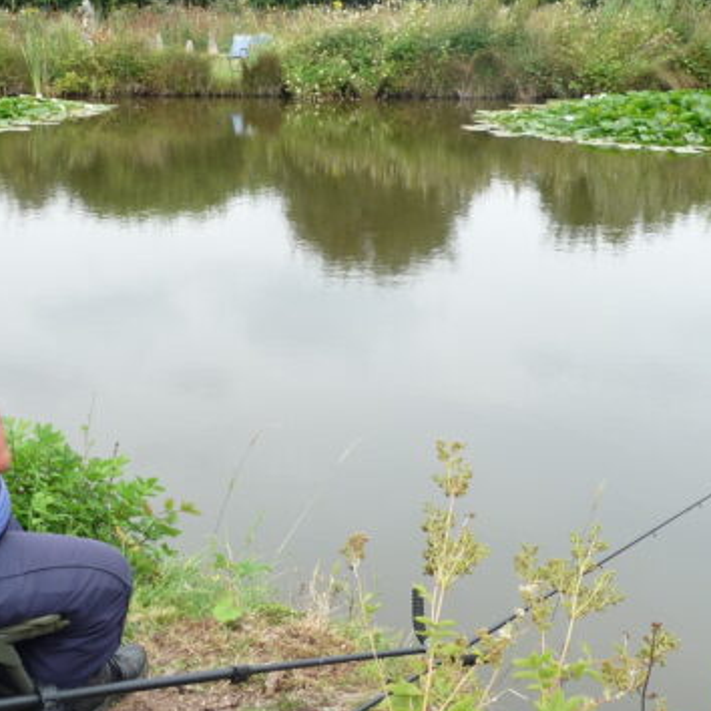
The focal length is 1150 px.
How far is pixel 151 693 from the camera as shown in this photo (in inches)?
106

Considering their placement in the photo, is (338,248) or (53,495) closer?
(53,495)

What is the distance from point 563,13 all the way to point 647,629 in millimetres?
16042

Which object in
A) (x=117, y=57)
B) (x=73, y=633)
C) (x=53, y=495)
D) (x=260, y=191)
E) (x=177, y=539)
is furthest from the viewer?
(x=117, y=57)

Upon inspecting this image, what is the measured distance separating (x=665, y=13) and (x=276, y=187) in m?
10.2

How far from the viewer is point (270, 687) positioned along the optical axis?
8.90 feet

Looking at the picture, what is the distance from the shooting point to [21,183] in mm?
9621

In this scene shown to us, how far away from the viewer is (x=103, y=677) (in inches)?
99.3

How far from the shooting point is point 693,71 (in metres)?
16.6

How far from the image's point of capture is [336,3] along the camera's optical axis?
2238 cm

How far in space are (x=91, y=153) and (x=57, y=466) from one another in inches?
345

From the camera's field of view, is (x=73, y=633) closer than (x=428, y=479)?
Yes

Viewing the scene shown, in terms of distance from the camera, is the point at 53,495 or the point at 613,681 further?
the point at 53,495

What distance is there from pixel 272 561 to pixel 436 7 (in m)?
15.6

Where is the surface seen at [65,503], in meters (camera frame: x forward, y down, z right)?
(3.05, 0.39, -0.78)

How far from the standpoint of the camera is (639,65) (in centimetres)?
1616

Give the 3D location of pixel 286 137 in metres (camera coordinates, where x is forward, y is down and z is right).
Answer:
(12.63, -2.38, -0.76)

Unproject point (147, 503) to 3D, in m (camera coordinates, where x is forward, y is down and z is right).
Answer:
(3.66, 0.47, -0.67)

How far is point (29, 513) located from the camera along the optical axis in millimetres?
2979

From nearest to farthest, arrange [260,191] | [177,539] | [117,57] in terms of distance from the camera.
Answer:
[177,539] → [260,191] → [117,57]

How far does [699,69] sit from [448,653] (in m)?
16.3

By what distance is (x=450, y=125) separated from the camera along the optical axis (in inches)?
535

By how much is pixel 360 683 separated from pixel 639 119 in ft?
34.0
